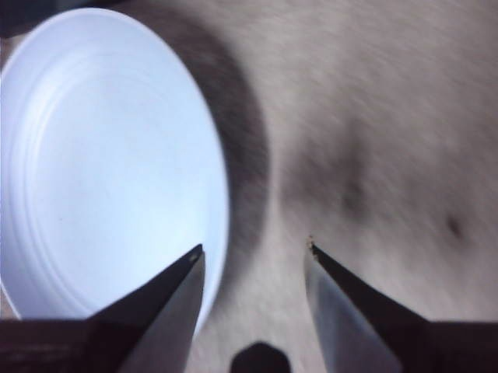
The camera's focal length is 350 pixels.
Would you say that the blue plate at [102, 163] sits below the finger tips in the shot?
no

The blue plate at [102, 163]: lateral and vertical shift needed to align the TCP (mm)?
94 millimetres to the left, then 7 millimetres up

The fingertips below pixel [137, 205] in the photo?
yes

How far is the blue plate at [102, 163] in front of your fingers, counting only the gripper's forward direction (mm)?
101 millimetres

